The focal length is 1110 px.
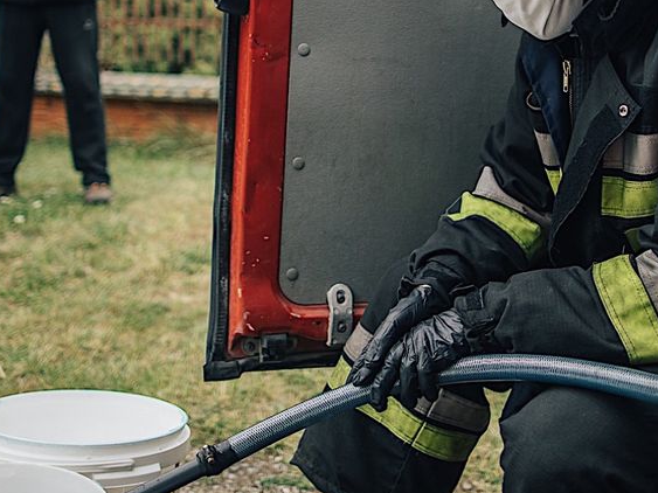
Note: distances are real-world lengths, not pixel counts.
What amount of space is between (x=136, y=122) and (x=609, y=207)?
24.9 feet

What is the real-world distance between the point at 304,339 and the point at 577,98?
897mm

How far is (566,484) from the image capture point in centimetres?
169

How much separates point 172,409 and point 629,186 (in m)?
1.12

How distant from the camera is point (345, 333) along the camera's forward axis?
2.55 metres

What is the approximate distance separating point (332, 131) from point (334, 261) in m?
0.30

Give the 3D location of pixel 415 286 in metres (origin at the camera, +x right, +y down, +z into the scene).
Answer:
(0.17, 0.08, 2.13)

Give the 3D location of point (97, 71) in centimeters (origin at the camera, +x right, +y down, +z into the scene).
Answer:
(-136, -103, 652)

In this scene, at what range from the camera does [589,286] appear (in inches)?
70.6

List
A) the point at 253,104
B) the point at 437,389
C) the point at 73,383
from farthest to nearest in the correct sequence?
the point at 73,383 > the point at 253,104 > the point at 437,389

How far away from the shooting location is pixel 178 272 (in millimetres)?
5122

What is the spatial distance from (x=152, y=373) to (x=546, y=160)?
197 centimetres

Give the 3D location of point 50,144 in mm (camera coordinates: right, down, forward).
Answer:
(-2251, -831, 9037)

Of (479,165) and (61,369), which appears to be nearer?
(479,165)

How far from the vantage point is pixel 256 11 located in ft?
7.80

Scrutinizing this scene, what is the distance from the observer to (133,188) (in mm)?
7079

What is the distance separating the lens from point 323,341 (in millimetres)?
2584

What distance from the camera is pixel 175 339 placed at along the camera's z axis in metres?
4.14

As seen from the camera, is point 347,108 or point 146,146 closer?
point 347,108

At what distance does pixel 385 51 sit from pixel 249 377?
1650mm

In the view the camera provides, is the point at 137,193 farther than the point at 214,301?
Yes

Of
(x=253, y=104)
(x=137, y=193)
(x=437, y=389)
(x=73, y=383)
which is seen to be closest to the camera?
(x=437, y=389)

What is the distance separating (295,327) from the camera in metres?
2.54
